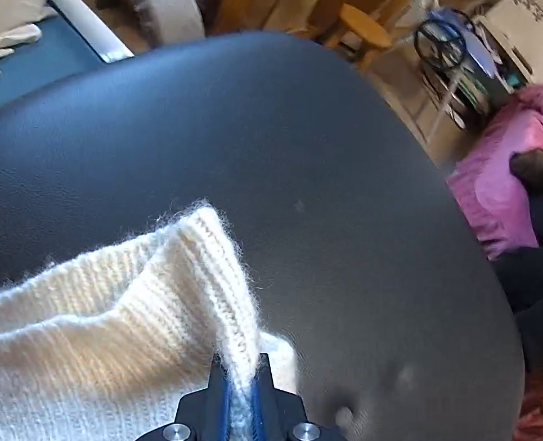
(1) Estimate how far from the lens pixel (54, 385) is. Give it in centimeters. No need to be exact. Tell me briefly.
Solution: I'd estimate 11cm.
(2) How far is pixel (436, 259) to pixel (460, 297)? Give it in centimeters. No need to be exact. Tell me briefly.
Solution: I'd say 4cm.
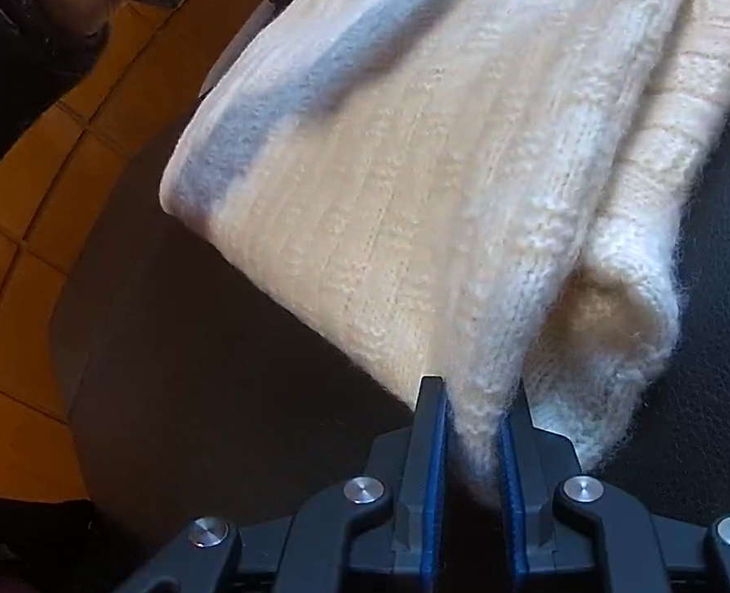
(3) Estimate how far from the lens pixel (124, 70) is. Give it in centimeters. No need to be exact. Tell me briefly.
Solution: I'd estimate 127cm.
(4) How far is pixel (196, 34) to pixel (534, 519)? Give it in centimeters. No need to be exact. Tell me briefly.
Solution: I'd say 170cm.
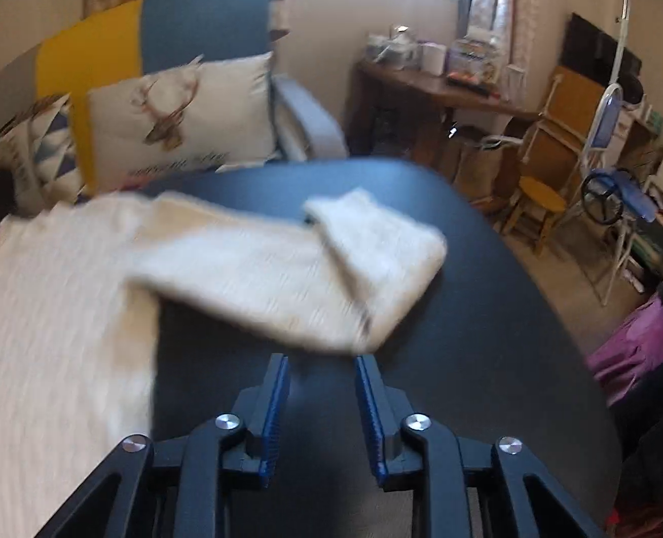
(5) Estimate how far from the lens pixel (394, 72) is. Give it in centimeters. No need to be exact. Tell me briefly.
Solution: I'd estimate 88cm.
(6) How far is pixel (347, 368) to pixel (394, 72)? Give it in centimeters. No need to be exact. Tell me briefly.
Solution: I'd say 101cm.
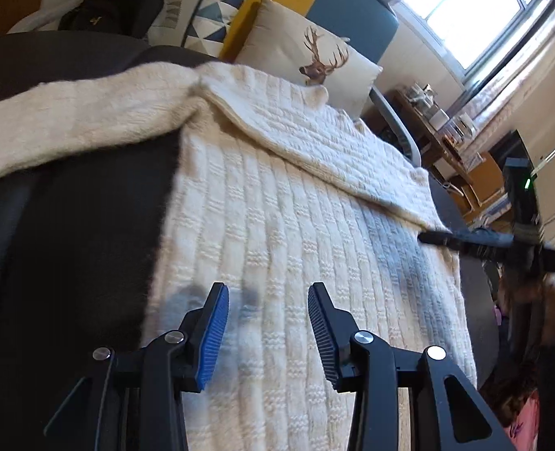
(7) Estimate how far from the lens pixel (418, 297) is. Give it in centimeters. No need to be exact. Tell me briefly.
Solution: I'd estimate 25cm.
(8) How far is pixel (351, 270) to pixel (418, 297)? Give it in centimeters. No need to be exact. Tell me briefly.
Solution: I'd say 12cm.
